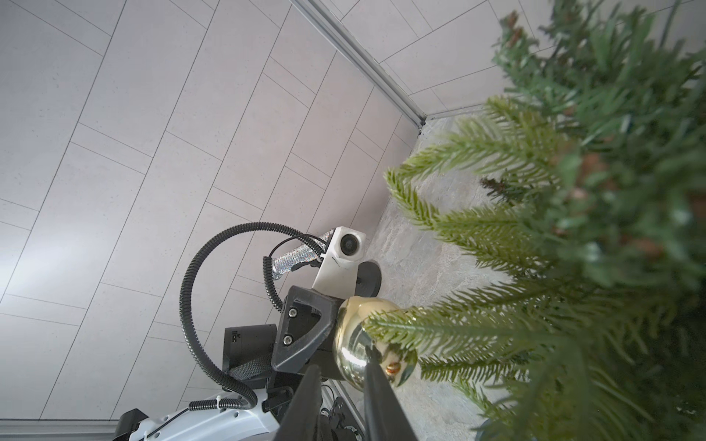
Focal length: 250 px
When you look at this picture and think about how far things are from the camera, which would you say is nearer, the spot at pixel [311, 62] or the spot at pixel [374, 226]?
The spot at pixel [311, 62]
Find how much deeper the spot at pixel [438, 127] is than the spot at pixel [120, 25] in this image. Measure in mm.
Approximately 211 mm
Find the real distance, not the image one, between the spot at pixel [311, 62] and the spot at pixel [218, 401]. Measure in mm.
Approximately 673 mm
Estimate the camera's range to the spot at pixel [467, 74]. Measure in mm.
Approximately 534 mm
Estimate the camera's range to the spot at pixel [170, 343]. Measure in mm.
Approximately 630 mm
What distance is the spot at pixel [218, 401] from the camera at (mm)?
Approximately 332 mm
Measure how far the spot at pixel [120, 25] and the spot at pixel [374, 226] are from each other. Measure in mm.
Approximately 693 mm
